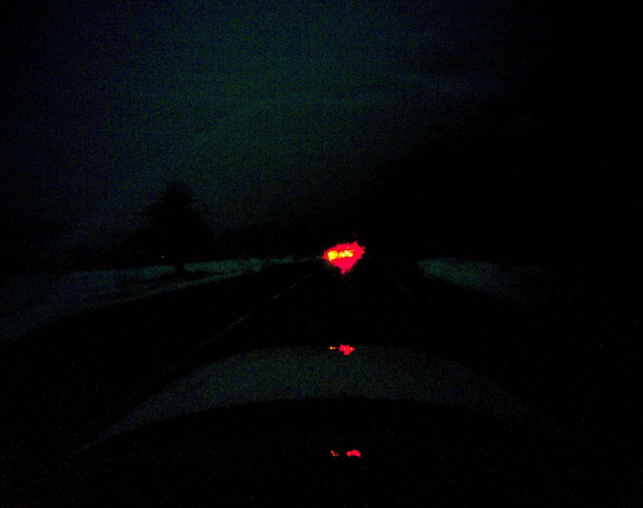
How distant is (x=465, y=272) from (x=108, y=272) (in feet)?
53.9

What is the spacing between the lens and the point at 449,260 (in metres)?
23.9

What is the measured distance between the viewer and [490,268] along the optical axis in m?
14.1

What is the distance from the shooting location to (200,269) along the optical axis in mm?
20500

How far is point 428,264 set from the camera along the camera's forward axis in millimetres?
23987

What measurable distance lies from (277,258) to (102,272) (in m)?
26.7

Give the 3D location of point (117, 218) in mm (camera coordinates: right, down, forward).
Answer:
(-6757, -1089, 7800)

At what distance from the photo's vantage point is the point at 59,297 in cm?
885

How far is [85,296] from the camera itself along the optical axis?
9095mm

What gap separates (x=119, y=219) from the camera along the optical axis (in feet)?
25.8

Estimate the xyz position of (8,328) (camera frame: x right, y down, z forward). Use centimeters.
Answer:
(-590, 140, 448)

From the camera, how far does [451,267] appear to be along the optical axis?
18.1 m

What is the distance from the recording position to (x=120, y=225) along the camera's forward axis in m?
7.90

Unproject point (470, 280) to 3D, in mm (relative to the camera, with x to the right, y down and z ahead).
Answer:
(7510, 1443, 12491)
